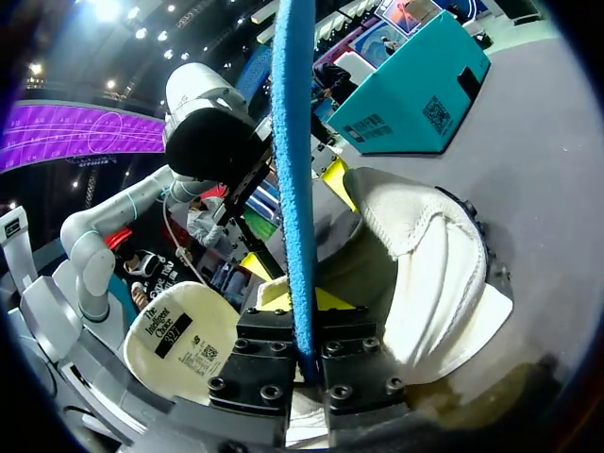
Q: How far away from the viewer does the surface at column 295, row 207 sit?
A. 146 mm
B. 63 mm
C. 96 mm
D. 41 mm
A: B. 63 mm
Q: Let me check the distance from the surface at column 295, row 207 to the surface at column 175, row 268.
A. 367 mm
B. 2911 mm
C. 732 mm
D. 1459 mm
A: D. 1459 mm
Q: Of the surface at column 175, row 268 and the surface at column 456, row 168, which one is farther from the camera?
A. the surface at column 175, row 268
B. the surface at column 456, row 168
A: A. the surface at column 175, row 268
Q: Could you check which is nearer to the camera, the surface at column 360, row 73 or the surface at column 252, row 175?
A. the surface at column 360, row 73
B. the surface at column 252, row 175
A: B. the surface at column 252, row 175
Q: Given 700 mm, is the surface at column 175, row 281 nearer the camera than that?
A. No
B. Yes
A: A. No
